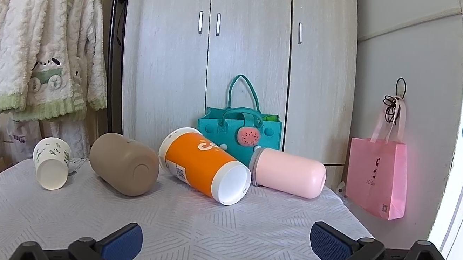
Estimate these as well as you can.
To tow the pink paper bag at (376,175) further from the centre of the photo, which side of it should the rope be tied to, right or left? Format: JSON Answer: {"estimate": "right"}
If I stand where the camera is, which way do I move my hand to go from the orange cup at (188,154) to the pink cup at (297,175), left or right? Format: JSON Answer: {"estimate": "right"}
